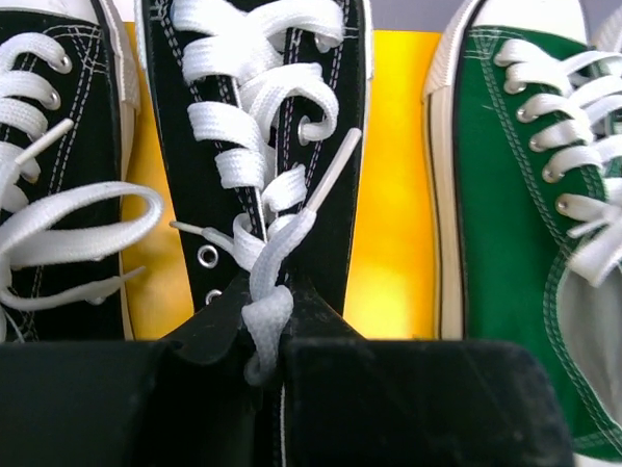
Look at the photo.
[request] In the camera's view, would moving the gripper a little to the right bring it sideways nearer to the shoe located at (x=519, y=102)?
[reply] yes
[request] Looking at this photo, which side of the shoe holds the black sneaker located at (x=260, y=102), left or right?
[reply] left
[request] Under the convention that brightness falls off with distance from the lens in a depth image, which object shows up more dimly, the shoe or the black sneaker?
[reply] the shoe
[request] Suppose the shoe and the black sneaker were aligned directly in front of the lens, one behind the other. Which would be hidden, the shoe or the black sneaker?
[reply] the shoe
